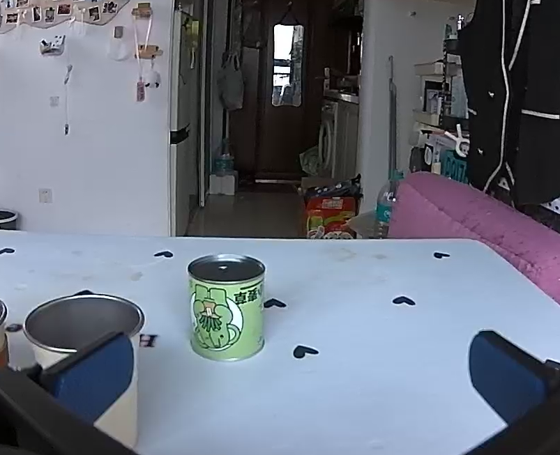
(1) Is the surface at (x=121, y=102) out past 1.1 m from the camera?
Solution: Yes
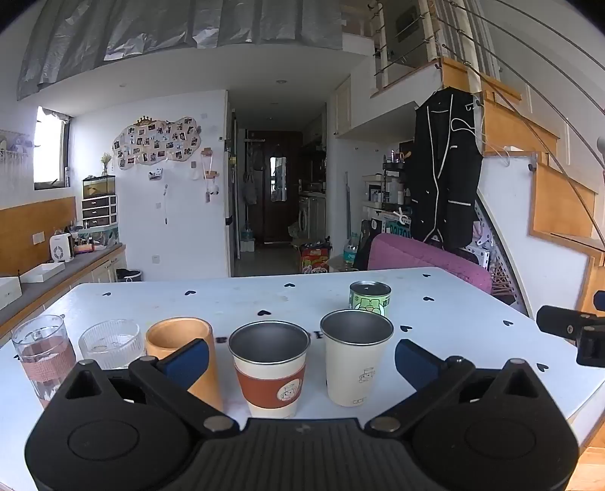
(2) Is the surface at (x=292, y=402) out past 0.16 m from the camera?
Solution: Yes
